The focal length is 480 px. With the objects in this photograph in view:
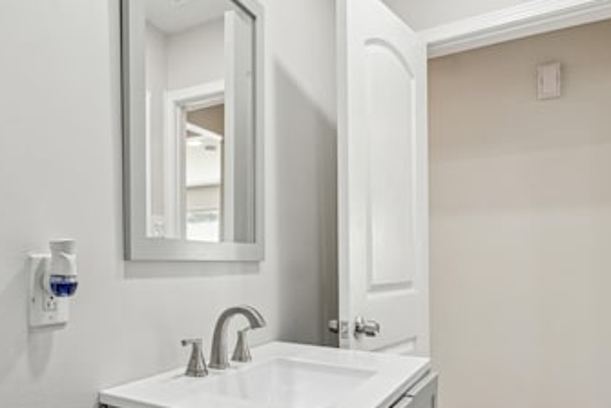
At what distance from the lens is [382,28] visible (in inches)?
79.0

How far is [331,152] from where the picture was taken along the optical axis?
2384 mm

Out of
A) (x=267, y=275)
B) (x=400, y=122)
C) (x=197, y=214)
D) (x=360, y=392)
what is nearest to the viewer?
(x=360, y=392)

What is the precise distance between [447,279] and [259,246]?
1855 millimetres

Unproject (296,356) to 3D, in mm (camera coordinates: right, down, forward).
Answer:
(-32, 455, 1410)

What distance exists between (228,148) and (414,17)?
1.35 metres

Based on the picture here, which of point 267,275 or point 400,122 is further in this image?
point 400,122

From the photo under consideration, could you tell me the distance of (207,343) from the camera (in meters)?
1.31

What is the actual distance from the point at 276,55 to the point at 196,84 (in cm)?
54

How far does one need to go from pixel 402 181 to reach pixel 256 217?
747 millimetres

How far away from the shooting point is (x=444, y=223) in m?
3.18

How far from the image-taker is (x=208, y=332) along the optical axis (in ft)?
4.30

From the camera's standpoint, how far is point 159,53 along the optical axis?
4.02 ft

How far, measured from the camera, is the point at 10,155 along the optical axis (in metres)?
0.78

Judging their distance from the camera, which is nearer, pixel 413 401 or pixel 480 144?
pixel 413 401

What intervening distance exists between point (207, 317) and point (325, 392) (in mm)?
380

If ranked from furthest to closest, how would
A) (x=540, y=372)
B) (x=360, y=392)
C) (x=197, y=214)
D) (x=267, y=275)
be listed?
(x=540, y=372) → (x=267, y=275) → (x=197, y=214) → (x=360, y=392)

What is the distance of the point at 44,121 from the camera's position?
860mm

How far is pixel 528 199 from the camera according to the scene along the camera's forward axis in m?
3.03

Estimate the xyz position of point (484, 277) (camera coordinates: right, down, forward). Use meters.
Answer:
(1.01, 0.46, 3.06)

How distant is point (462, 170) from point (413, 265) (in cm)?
122

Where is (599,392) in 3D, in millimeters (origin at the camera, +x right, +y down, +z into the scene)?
(1498, 1011, 2769)

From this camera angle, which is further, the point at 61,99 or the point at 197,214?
the point at 197,214
